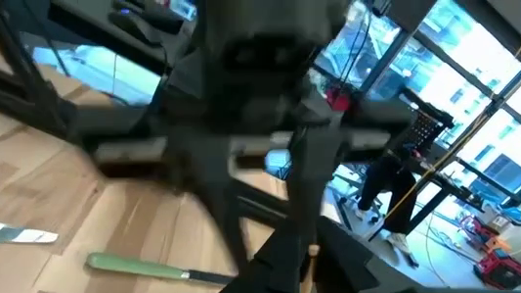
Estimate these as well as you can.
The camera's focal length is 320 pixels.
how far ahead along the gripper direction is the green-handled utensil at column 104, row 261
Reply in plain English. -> Measured along the approach axis, the fingertips are short of the green-handled utensil at column 104, row 261 by 6.8 in.
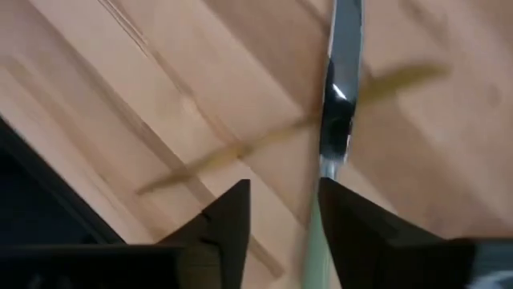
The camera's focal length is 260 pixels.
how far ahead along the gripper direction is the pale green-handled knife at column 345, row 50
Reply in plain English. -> Measured along the approach axis, the fingertips are short of the pale green-handled knife at column 345, row 50 by 2.3 in.
